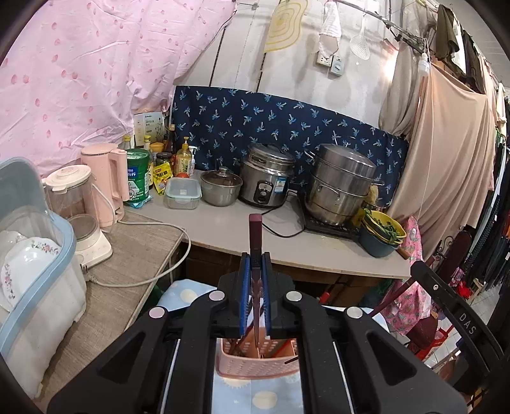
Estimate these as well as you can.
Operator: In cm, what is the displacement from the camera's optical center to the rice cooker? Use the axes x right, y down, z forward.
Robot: (4.6, -13.5, 82.1)
